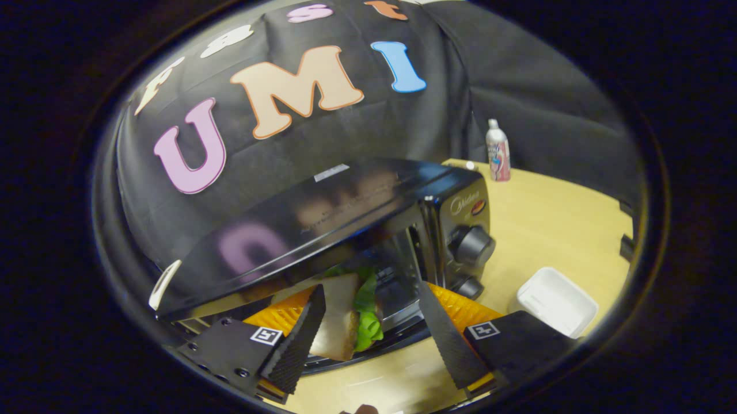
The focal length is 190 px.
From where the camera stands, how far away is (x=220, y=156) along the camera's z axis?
395mm

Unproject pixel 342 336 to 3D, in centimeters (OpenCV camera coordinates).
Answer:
(-2.1, 10.1, 10.7)

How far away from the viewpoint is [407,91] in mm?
533

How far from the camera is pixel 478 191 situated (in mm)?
108

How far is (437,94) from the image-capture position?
1.874 ft

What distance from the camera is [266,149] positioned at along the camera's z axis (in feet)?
1.49

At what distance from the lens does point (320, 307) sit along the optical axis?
0.384 feet

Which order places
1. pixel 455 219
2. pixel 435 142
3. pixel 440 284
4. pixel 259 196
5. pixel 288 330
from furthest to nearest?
pixel 435 142 > pixel 259 196 > pixel 440 284 > pixel 455 219 > pixel 288 330

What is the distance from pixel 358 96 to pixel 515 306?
27.15 inches

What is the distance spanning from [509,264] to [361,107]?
0.61 m

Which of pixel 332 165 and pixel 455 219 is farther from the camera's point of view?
pixel 332 165

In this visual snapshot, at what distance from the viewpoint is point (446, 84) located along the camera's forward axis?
0.57 metres

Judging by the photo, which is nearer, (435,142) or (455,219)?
(455,219)

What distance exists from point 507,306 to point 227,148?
0.73 m

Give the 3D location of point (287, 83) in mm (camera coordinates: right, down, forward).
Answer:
(-250, -445, 377)

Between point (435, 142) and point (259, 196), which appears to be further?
point (435, 142)

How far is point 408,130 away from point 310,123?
33.8 centimetres

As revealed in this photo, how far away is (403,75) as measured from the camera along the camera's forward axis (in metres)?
0.50

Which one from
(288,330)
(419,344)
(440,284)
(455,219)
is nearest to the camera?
(288,330)

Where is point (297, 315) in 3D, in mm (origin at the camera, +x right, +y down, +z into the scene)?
(-42, 65, 85)

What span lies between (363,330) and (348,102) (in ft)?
2.05

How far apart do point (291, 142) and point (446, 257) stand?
1.746 feet

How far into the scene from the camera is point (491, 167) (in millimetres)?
450
